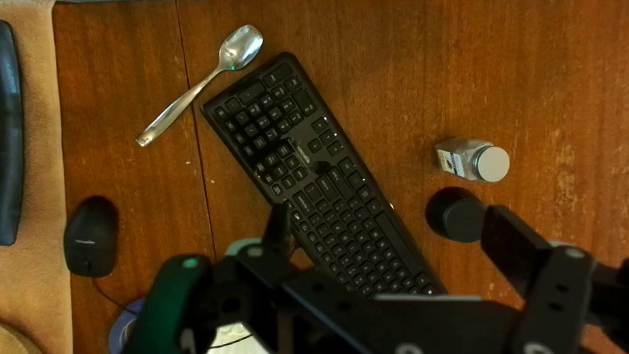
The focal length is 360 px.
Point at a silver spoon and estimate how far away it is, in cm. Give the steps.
Location: (241, 45)
Edges: (142, 146), (257, 30)
Span in the image = √((257 - 142)² + (146 - 30)²) = 163 px
Actual span ≈ 20.5 cm
Depth = focal length · actual span / span in the image = 360 · 20.5 / 163 = 45.3 cm
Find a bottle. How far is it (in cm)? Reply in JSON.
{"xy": [474, 160], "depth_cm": 42.2}
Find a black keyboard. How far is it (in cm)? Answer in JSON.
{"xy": [269, 117], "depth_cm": 45.9}
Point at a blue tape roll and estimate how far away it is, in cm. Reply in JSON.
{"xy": [119, 333], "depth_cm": 48.0}
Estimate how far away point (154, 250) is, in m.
0.489
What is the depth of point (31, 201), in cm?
44.9
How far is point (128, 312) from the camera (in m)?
0.478
